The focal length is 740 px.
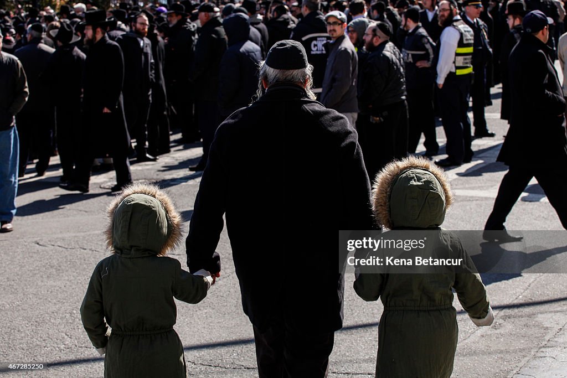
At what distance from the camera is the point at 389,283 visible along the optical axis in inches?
127

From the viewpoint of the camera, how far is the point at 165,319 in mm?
3236

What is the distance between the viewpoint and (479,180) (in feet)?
29.3

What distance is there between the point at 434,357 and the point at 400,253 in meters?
0.47

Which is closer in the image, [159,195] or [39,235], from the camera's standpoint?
[159,195]

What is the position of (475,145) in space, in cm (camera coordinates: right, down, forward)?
(288, -66, 1116)

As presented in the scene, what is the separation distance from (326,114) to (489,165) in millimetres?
6908

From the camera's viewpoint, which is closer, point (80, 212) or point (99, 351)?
point (99, 351)

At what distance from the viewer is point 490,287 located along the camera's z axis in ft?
18.2

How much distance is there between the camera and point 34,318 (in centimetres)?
524

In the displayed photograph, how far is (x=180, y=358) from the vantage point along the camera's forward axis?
326cm

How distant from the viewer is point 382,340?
324cm

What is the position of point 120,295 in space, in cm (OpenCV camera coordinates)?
(-70, 46, 320)

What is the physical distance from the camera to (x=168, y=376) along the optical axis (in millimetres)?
3197

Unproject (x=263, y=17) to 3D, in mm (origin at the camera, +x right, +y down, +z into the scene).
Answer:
(-448, -3904, 16984)

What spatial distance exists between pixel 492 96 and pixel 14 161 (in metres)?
11.2

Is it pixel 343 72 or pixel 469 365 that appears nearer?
pixel 469 365

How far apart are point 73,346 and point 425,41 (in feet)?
23.5

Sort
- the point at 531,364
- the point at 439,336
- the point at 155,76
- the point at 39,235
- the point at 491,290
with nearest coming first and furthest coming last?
the point at 439,336, the point at 531,364, the point at 491,290, the point at 39,235, the point at 155,76

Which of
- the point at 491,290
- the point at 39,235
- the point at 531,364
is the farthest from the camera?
the point at 39,235

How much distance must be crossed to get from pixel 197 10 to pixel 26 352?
1144cm

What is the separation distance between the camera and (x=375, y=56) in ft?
26.7

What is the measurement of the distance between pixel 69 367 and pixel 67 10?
12.2 metres
